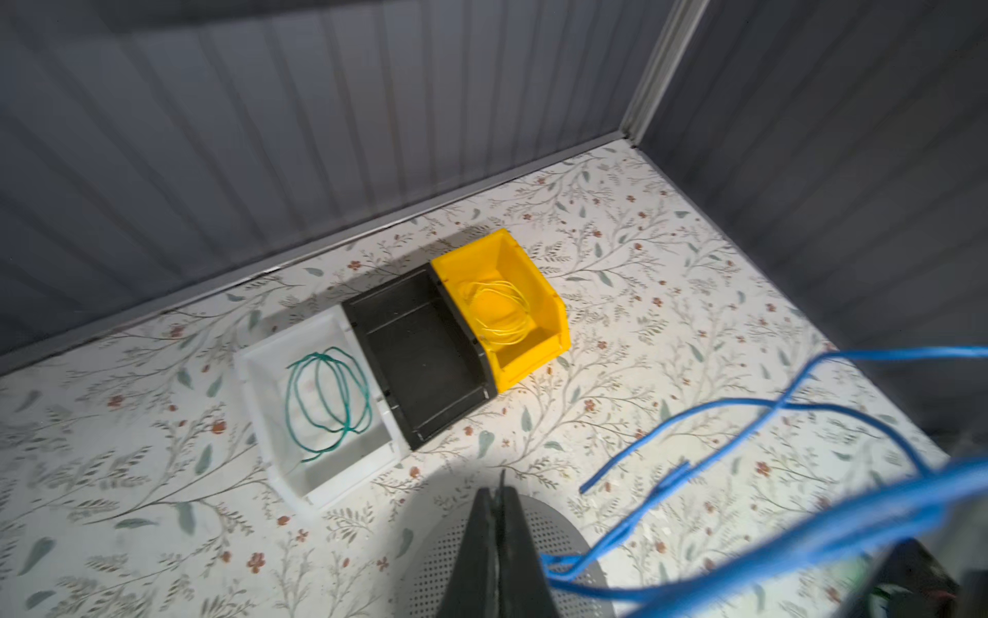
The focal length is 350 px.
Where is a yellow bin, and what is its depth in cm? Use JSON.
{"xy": [509, 303], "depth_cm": 52.7}
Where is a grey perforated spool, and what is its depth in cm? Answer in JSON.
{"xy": [557, 537], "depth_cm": 34.1}
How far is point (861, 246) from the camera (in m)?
0.533
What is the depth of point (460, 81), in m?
0.499
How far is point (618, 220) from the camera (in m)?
0.637
